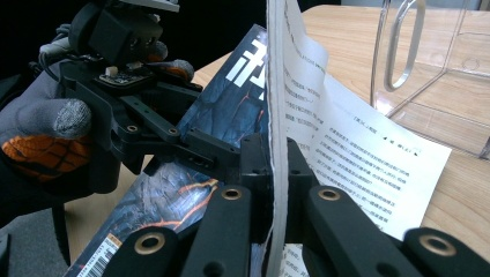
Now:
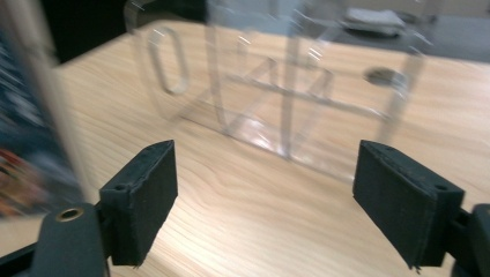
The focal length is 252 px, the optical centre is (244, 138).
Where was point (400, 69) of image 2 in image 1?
out of view
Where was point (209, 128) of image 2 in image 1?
[442, 142]
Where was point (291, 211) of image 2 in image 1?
out of view
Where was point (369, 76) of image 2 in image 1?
out of view
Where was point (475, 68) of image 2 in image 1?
out of view
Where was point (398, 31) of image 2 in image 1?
out of view
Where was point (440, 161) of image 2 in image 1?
out of view
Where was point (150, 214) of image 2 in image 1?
on the gripper
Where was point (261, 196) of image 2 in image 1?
out of view
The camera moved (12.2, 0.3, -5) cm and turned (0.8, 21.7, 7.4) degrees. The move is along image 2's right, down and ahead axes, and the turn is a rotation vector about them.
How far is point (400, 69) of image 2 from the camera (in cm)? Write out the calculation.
In image 1: out of view, so can't triangulate
Depth ≈ 36.6 cm
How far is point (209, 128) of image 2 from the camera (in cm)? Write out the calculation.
In image 1: (442, 142)
Lens distortion: small
With the camera's turn undone = (442, 142) rotated by (-0.8, -21.7, -7.4) degrees = (318, 129)
Disparity in x = 318 - 209 = 109 px
Pixels from centre = 318 - 244 = 74 px
Depth = (focal length × move right - pixels from centre × move ahead) / disparity = (252 × 12.2 - 74 × (-5)) / 109 = (3074.4 - (-370)) / 109 = 3444.4 / 109 = 31.6 cm
